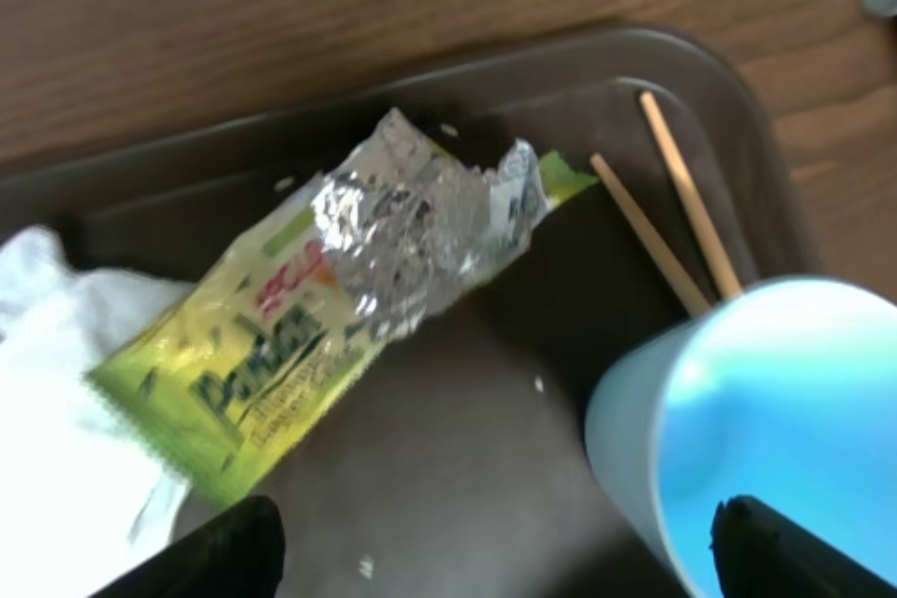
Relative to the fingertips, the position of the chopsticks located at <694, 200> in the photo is higher.
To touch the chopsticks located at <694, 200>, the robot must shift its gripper 6.8 cm right, 1.7 cm up and 13.7 cm forward.
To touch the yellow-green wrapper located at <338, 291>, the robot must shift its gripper 5.0 cm left, 0.0 cm up and 9.4 cm forward.
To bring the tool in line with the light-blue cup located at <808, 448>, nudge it right.
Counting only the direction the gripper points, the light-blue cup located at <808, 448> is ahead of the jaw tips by 5.9 cm.
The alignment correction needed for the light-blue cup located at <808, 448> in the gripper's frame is 8.5 cm right and 3.1 cm down.
